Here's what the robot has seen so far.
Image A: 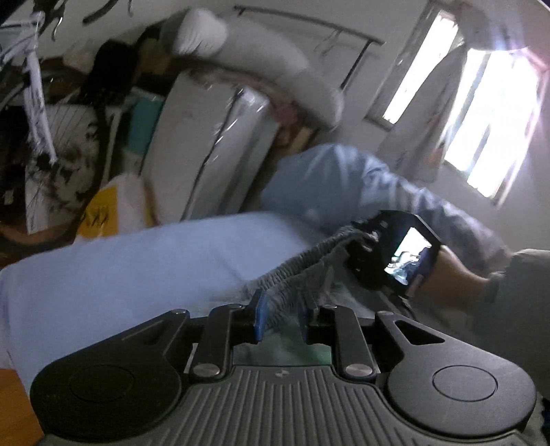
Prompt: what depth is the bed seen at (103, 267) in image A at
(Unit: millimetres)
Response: The depth is 244 millimeters.

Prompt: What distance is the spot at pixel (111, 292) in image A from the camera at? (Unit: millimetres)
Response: That's 226 millimeters.

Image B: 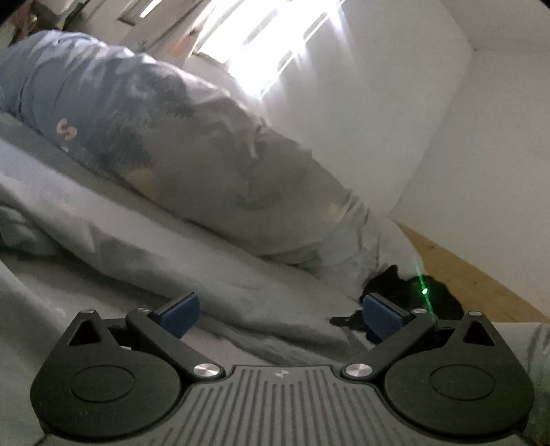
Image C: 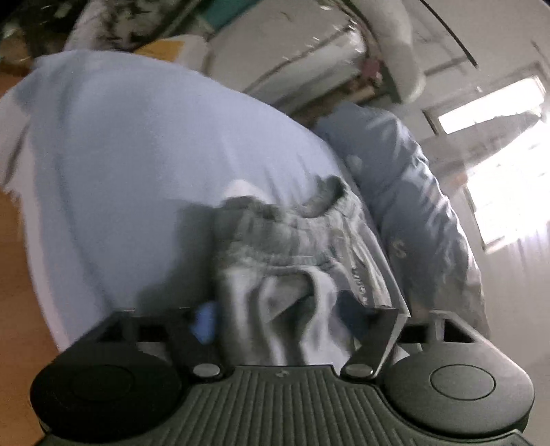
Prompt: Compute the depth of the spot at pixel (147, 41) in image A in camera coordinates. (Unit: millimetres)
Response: Maybe 784 millimeters.

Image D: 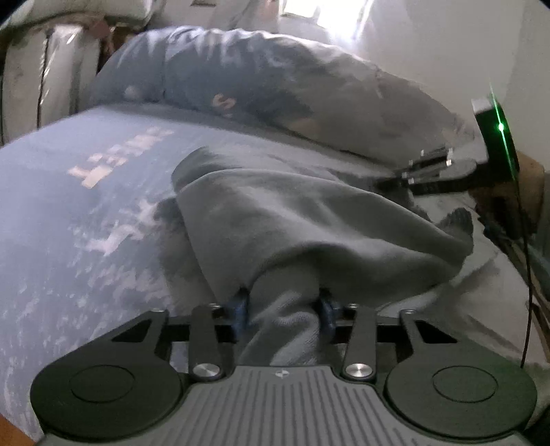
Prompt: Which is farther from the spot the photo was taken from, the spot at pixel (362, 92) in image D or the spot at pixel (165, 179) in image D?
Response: The farther one is the spot at pixel (362, 92) in image D.

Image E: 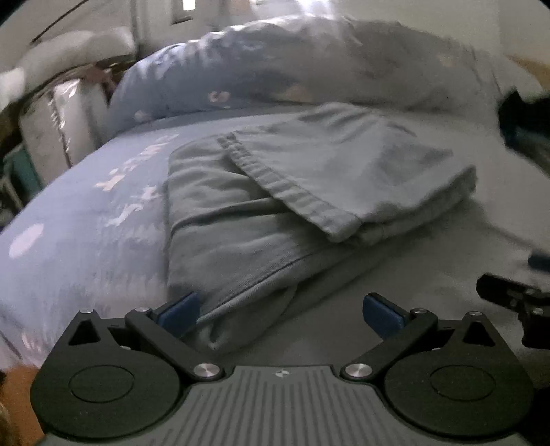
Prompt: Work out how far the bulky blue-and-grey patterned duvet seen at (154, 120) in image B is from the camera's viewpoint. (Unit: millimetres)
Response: Approximately 424 millimeters.

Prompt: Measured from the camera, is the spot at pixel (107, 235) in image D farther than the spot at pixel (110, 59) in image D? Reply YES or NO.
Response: NO

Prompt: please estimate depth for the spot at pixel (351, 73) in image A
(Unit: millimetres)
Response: 1151 millimeters, roughly.

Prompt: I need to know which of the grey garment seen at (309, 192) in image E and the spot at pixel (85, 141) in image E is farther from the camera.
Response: That would be the spot at pixel (85, 141) in image E.

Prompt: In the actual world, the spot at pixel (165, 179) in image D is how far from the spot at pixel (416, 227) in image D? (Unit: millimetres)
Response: 278 millimeters

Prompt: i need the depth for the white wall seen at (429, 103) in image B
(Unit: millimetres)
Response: The camera is 1347 millimeters from the white wall seen at (429, 103) in image B.

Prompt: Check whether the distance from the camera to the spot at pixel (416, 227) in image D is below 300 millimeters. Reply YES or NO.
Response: YES

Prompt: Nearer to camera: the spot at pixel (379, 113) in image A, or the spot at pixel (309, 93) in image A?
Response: Looks like the spot at pixel (309, 93) in image A.

